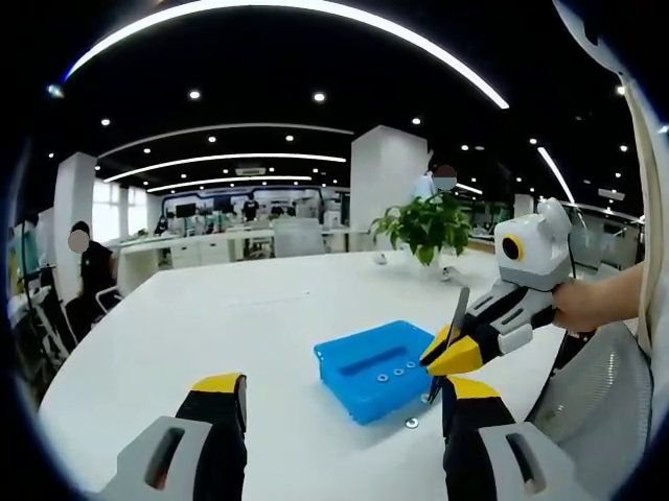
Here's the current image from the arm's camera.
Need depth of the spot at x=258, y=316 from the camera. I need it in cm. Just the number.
47.6
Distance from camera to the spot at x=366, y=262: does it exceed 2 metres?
no
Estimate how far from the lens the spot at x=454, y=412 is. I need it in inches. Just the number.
2.7
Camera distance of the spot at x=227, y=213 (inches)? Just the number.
182.5
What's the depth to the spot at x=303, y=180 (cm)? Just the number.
507.7
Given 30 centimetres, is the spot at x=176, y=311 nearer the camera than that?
no
